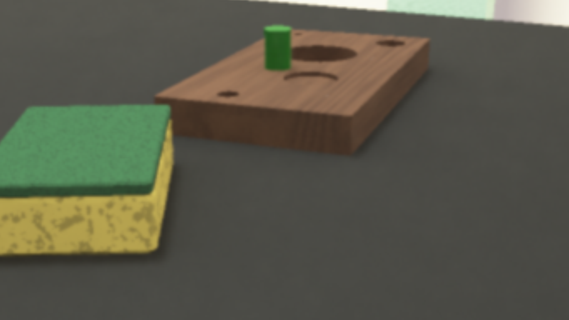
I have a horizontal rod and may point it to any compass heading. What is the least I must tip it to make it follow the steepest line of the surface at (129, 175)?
2 degrees

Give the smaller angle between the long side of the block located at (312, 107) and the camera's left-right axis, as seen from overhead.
70 degrees

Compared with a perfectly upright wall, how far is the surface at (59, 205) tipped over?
6 degrees

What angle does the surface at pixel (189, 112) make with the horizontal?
90 degrees

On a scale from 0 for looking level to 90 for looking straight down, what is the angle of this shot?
19 degrees

